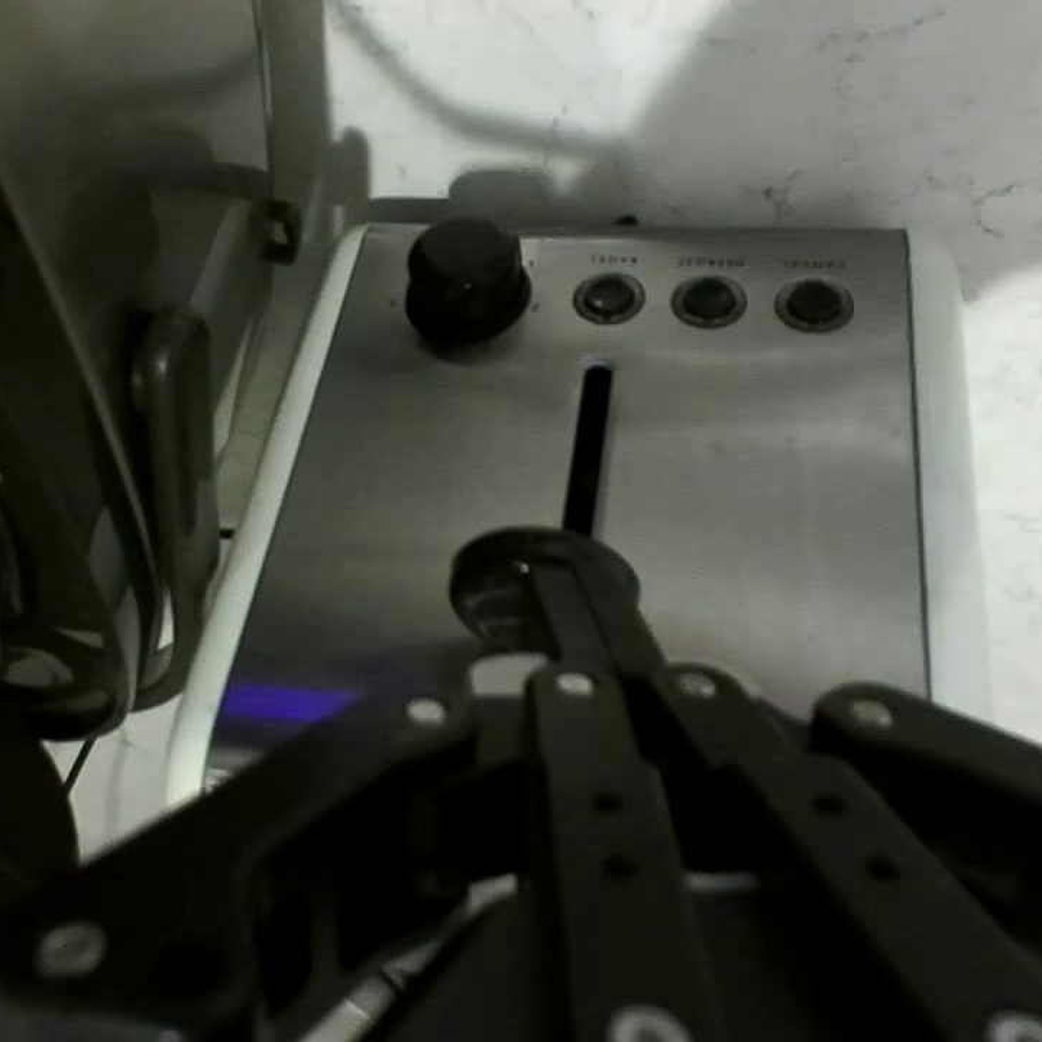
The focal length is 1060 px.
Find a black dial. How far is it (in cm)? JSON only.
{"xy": [468, 282], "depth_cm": 24.3}
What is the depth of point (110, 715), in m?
0.258
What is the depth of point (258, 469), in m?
0.247
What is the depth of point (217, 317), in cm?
21.8
